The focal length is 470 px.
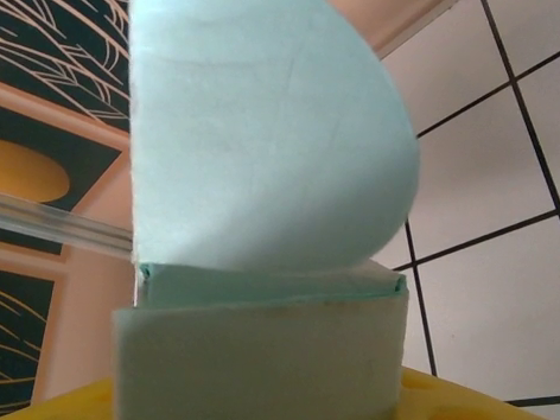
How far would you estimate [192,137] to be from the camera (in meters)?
0.064

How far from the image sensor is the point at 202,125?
0.065 m

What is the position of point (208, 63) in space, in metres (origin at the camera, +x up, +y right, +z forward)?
(0.021, -0.010, 0.066)

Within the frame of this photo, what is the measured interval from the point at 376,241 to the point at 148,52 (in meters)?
0.042

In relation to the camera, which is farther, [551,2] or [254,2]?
[551,2]

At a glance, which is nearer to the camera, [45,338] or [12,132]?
[12,132]

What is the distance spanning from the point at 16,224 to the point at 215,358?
770 millimetres

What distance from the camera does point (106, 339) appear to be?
744 mm

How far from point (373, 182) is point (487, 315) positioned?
0.264 m

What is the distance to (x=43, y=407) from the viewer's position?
0.071 meters

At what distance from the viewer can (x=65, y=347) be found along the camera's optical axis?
701 mm

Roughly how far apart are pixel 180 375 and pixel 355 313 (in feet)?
0.081

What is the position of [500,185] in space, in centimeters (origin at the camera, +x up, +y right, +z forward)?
(1.6, 14.2, 31.6)

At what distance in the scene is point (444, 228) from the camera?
33.8 cm

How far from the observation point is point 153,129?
6.4cm

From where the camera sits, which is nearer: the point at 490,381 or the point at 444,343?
the point at 490,381

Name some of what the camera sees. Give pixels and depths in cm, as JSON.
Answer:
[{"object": "box", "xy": [254, 382], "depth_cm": 6.1}]

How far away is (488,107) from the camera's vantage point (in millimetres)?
340
